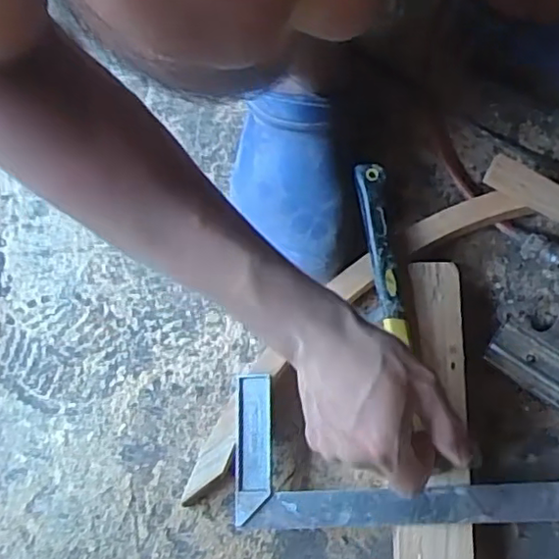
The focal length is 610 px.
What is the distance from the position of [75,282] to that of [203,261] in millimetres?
259

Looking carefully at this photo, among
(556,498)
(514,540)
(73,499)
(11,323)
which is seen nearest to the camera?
(556,498)

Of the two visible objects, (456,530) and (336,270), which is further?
(336,270)

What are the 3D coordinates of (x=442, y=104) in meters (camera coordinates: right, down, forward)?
(0.161, -0.170, 0.609)

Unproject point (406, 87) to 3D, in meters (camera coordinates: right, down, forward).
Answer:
(0.125, -0.184, 0.611)

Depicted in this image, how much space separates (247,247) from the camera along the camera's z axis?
375 millimetres

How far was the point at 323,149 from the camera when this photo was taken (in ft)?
1.751

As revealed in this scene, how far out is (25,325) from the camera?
1.901 ft

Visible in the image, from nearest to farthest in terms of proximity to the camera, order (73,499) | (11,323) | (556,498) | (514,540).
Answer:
(556,498), (514,540), (73,499), (11,323)

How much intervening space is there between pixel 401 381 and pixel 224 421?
18.8 cm

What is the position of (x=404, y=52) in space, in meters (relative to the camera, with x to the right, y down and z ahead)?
(0.123, -0.218, 0.614)

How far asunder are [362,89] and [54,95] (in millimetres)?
344

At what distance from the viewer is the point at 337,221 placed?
20.86 inches

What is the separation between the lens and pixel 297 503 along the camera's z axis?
469 millimetres

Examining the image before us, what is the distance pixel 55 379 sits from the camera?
0.558m

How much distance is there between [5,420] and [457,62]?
1.736ft

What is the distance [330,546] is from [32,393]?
28.8cm

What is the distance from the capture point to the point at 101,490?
51.9 centimetres

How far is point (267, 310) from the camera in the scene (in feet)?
1.234

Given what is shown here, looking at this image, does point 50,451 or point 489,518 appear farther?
point 50,451

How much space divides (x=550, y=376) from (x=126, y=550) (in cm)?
38.0

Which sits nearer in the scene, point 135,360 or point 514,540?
point 514,540

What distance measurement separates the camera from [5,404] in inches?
21.86
